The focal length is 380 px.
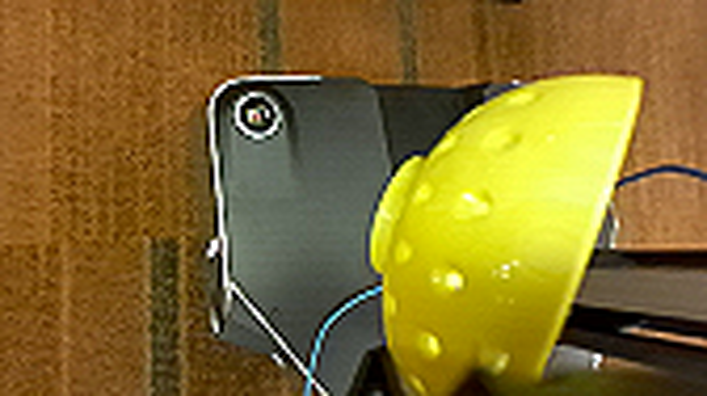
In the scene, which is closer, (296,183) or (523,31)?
(296,183)

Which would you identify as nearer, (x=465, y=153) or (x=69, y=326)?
(x=465, y=153)

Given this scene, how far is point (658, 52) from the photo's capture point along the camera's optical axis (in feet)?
4.259

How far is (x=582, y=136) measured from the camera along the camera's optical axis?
0.280 feet

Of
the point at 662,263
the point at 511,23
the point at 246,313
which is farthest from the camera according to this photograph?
the point at 511,23

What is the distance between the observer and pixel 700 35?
140.8 cm

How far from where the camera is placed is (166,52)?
2.281ft

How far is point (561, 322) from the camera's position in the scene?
83 mm

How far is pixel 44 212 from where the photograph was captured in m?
0.614

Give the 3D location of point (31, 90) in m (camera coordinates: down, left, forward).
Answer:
(-0.175, 0.523, 0.620)

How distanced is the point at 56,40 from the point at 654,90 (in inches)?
64.26

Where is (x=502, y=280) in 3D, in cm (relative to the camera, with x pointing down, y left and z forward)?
(1.9, -3.4, 8.6)

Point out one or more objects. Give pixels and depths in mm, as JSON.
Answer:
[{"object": "lime-yellow bowl", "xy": [494, 233], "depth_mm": 88}]

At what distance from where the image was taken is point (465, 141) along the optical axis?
104 millimetres

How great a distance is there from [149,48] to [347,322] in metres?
0.596

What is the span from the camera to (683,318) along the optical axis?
0.601 ft

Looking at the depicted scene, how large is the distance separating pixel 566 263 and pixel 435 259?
29 mm

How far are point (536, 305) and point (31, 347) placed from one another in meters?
0.779
